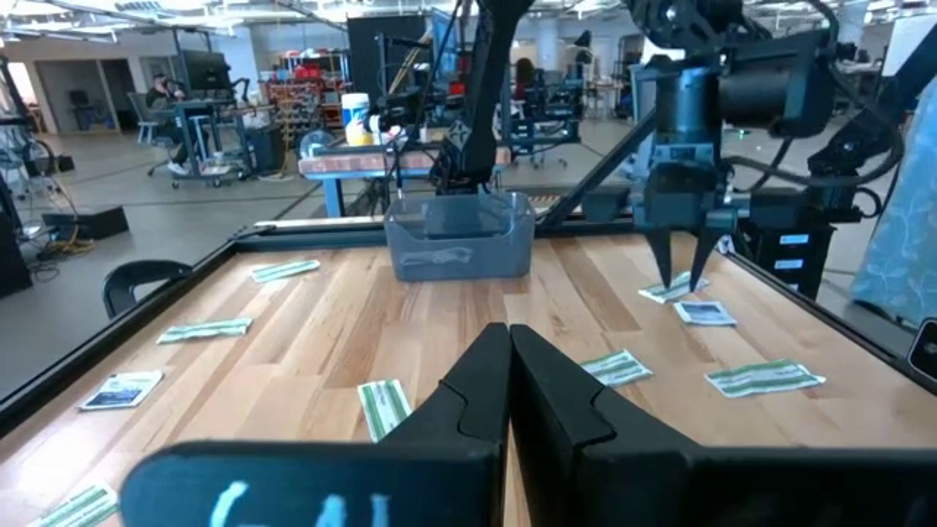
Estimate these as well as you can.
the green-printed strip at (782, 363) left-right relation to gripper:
Right
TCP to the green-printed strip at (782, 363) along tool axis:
26.8 cm
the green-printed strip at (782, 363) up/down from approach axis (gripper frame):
Down: 16.6 cm
